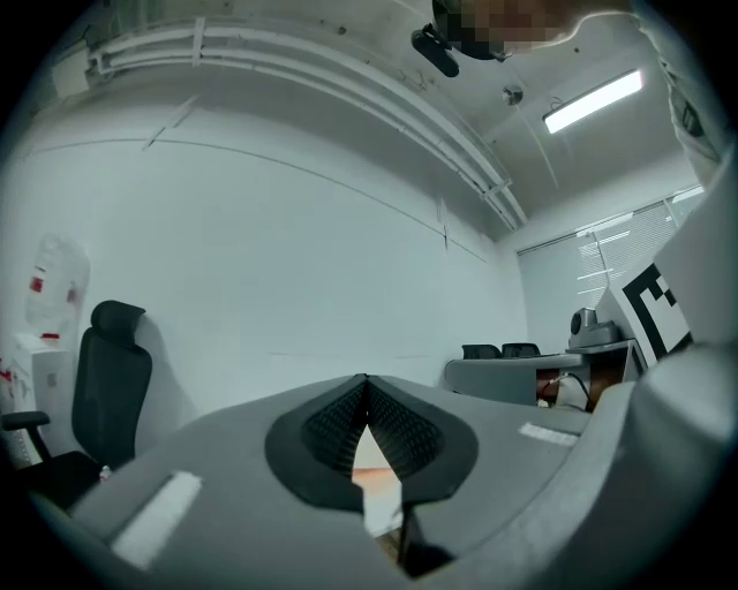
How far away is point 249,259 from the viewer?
764 millimetres

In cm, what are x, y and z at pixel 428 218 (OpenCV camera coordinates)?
(60.7, -75.2, 165.4)

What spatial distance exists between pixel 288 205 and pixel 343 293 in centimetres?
62.7

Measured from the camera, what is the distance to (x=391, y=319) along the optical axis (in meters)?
1.118

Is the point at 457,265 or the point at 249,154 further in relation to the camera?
the point at 457,265

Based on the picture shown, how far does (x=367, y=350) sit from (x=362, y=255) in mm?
602

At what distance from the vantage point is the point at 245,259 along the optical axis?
752 millimetres

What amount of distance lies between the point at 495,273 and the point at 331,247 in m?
2.526

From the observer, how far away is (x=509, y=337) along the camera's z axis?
2169 mm

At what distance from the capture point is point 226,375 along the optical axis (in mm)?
598

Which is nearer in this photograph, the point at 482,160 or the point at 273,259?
the point at 273,259

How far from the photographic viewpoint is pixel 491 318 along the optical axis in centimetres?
192.9

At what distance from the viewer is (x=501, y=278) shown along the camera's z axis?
244.8 cm

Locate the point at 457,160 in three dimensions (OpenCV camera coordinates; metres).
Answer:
(0.913, -1.360, 1.439)

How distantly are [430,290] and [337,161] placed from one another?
1314 mm

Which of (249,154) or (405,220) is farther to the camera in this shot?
(405,220)

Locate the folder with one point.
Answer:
[371, 467]

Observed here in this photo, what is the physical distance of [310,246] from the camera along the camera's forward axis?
37.45 inches
